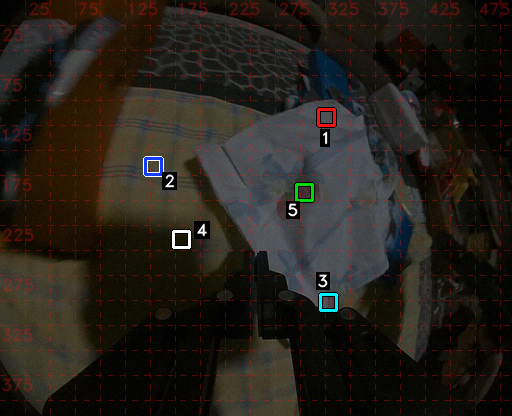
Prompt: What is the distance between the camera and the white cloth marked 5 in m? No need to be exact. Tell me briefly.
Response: It's 0.14 meters away.

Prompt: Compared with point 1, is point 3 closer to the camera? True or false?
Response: True.

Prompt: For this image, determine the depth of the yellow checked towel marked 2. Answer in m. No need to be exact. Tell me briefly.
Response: I'd say 0.13 meters.

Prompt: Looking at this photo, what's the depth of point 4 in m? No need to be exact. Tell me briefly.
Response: About 0.13 meters from the camera.

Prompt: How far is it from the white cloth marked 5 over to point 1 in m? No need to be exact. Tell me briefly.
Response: Estimated: 0.10 meters.

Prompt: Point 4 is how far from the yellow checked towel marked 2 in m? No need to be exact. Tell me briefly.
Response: Around 0.06 meters.

